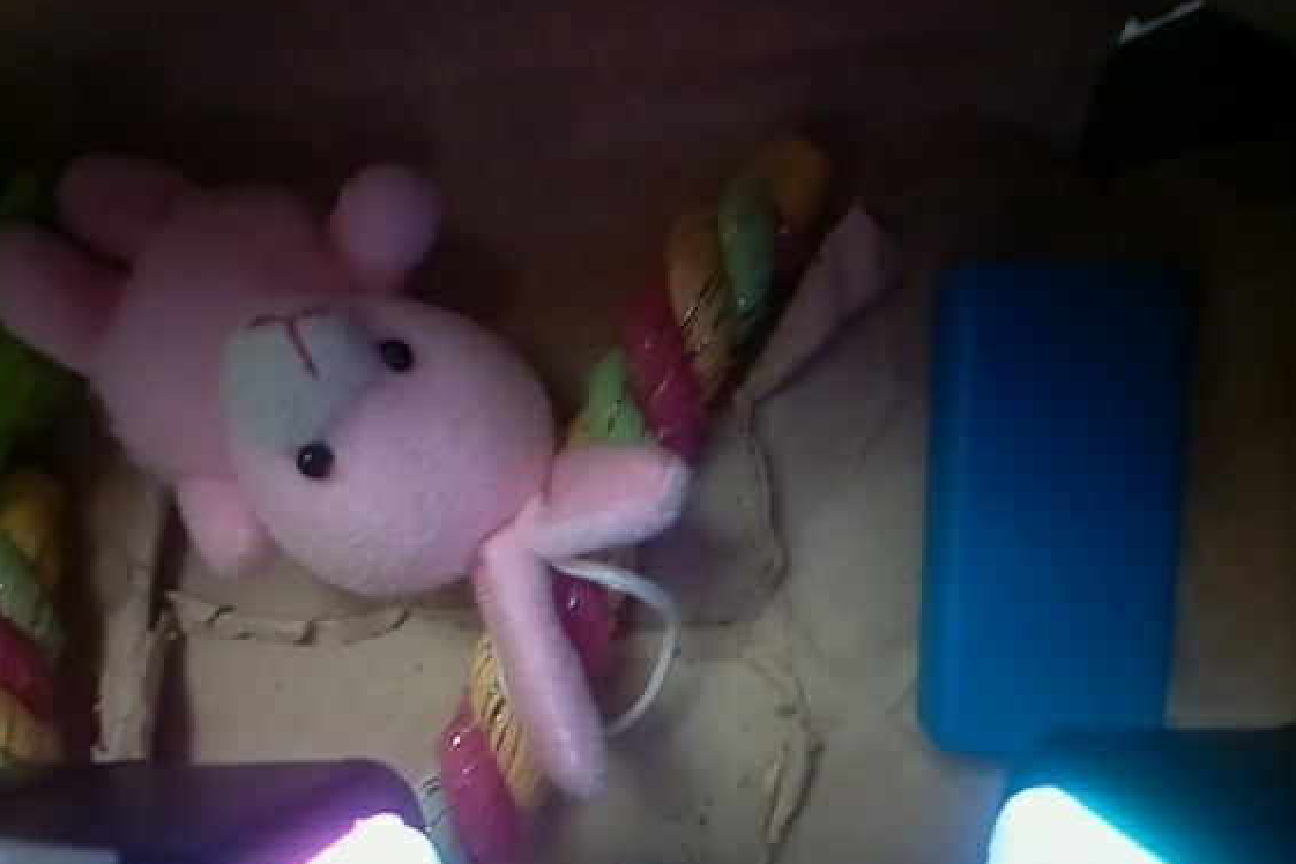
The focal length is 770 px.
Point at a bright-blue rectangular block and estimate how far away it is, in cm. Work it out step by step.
Pixel: (1059, 361)
Endpoints: (926, 504), (1180, 513)
Apparent size = √((1180 - 926)² + (513 - 504)²) = 254 px
True size ≈ 3.4 cm
Depth = focal length × true size / apparent size = 770 × 3.4 / 254 = 10.3 cm
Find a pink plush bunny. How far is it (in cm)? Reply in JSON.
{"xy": [331, 419], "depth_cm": 9.1}
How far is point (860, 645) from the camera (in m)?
0.12
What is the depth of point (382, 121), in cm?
12.2
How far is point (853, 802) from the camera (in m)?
0.12
